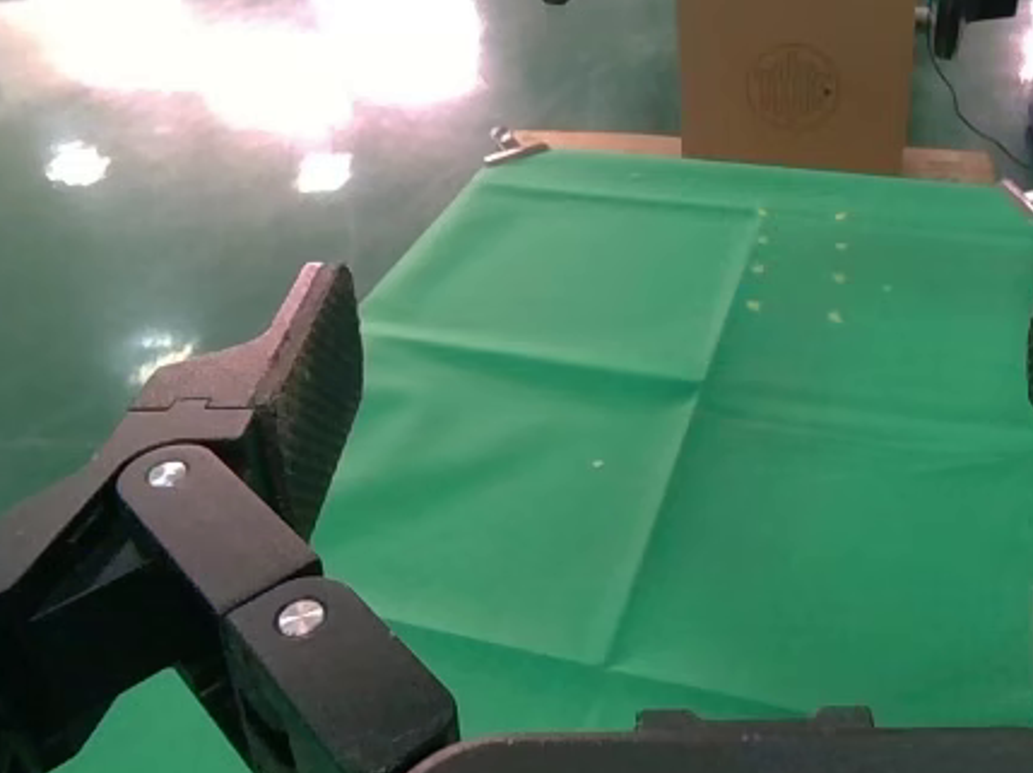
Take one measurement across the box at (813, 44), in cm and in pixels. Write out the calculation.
Real size ≈ 36.4 cm
Opposite edges: (681, 34), (914, 53)
Apparent size = sqrt((914 - 681)^2 + (53 - 34)^2) = 234 px
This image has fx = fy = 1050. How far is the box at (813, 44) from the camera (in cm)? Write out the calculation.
Depth = focal length * real size / apparent size = 1050 * 36.4 / 234 = 163.3 cm
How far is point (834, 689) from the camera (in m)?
0.609
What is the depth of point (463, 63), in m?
2.821
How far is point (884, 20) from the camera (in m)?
1.591
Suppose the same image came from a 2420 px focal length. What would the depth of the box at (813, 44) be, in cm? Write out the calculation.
Depth = focal length * real size / apparent size = 2420 * 36.4 / 234 = 376.4 cm
